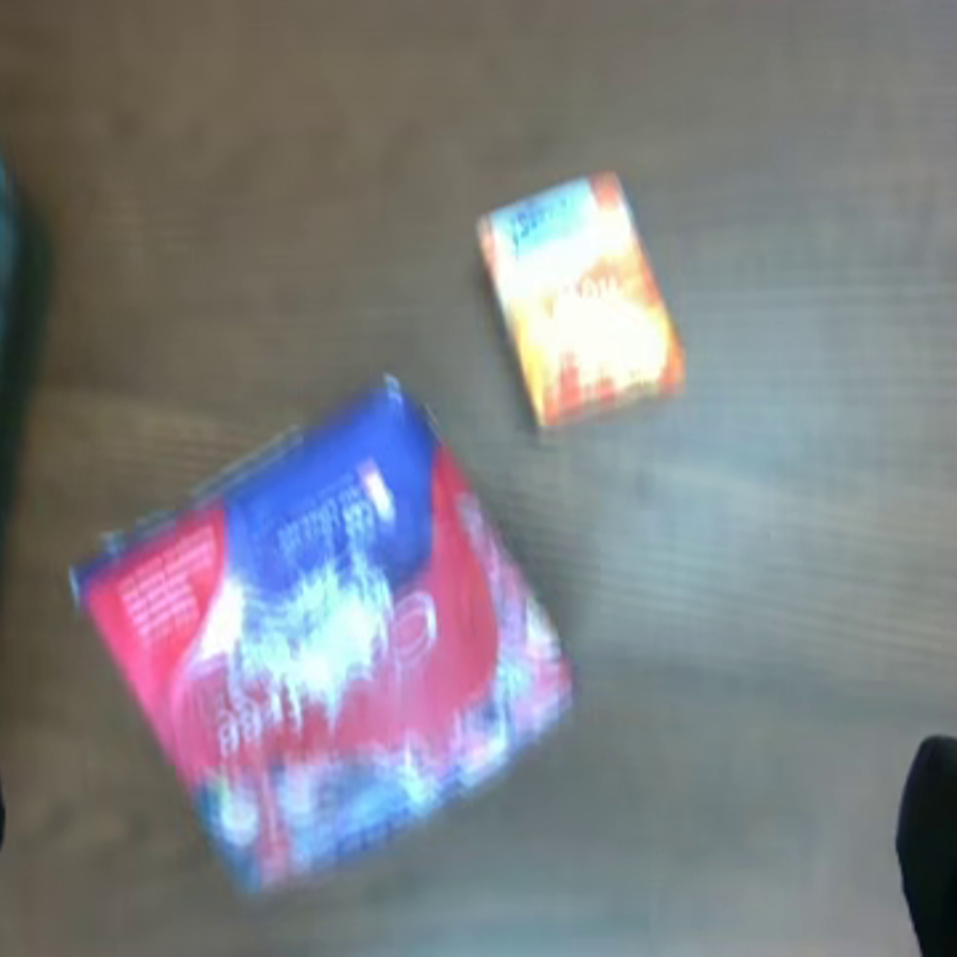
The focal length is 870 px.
To find the small orange packet located at (x=586, y=317) in the image after spotting the red-and-blue liner pack, should I look right or left?
Answer: right
A horizontal line sweeps up the photo from the bottom edge. Which of the red-and-blue liner pack or the small orange packet located at (x=586, y=317) does it touch first?
Answer: the red-and-blue liner pack
Which side of centre would the red-and-blue liner pack appear on in a copy of this photo wrongly mirrored left-to-right once, right or left?
Answer: right
